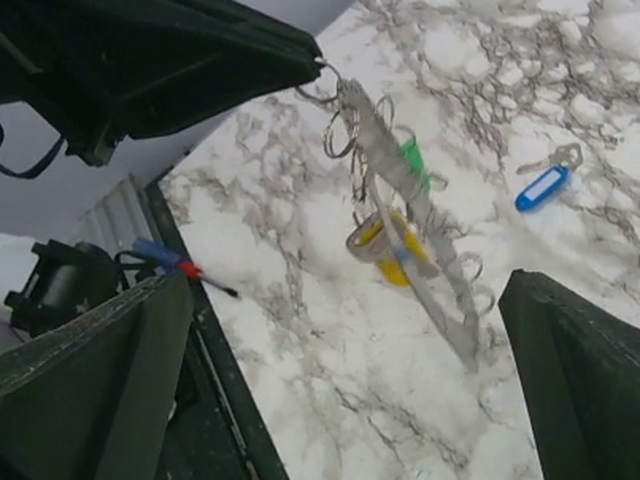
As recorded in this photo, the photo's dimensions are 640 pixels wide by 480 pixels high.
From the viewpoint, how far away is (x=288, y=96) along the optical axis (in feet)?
2.45

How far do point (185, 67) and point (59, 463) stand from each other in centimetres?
18.3

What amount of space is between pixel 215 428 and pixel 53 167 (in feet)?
1.46

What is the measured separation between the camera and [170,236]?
2.408 ft

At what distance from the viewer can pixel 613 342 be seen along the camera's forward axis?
92 mm

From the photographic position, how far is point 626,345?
9.0 centimetres

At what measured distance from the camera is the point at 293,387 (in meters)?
0.52

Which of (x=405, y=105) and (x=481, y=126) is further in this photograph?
(x=405, y=105)

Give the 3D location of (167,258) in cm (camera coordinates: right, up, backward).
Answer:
(-16.2, -1.9, -68.3)

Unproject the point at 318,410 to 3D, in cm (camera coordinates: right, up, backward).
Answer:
(0.0, -13.2, -49.3)

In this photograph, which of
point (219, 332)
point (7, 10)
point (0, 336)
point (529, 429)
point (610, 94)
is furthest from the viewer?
point (0, 336)

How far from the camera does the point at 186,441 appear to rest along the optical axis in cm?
55.6

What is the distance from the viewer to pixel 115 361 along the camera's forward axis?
0.11m

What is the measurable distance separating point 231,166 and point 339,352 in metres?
0.31

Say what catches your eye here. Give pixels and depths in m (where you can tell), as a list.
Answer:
- green key (412, 159)
- yellow key (393, 269)
- blue key (540, 189): 0.473 m

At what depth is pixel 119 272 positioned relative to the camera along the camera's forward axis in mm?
611

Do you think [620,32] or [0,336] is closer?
[620,32]

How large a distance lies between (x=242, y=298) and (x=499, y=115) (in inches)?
11.60
